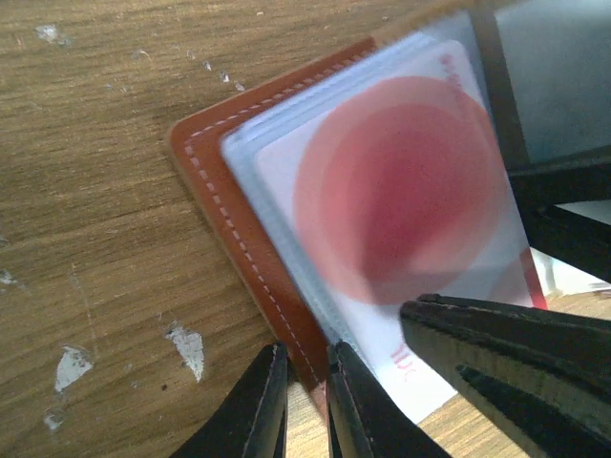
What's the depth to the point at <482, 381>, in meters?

0.075

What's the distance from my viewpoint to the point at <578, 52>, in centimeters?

9.2

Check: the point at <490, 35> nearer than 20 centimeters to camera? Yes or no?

Yes

